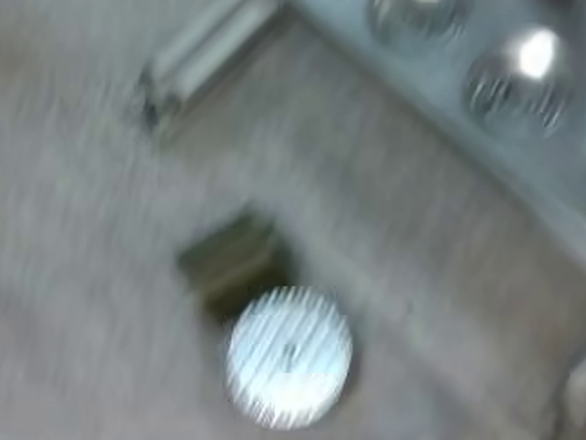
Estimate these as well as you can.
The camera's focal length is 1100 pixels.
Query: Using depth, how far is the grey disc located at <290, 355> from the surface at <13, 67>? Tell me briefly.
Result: Straight line: 0.192 m.
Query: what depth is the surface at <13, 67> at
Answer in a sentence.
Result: The surface at <13, 67> sits about 0.506 m away.
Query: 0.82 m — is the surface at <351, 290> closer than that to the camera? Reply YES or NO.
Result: YES
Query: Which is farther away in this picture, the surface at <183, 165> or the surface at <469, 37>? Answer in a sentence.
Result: The surface at <183, 165> is more distant.
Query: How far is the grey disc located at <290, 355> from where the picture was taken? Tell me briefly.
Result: Roughly 0.432 m from the viewpoint.
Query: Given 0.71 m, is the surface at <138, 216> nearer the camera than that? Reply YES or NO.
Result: YES
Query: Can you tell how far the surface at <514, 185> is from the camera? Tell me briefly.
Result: Looks like 0.422 m.
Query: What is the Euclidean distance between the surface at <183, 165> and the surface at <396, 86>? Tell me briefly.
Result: Around 0.105 m.
